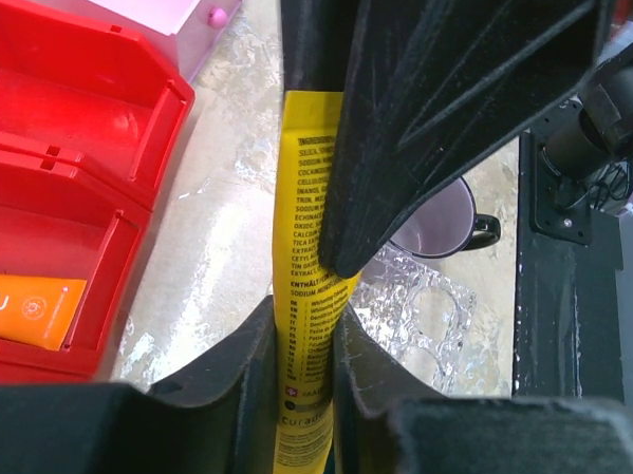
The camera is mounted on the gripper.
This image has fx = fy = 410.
1. Need depth of the red bin at (x=81, y=109) from the camera. Measure in inches. Digits only.
14.3
2. From the camera, how far is the yellow tube at (x=308, y=172) in inches? Digits only.
3.6
3. Tell me: the spot at (x=205, y=227) or the spot at (x=510, y=37), which is nearer the camera?
spot at (x=510, y=37)
4. distance camera the spot at (x=300, y=101)
Measure in inches. Digits only.
3.3
5. For the spot at (x=156, y=469) and the spot at (x=15, y=80), whose distance to the camera is larger?
spot at (x=15, y=80)
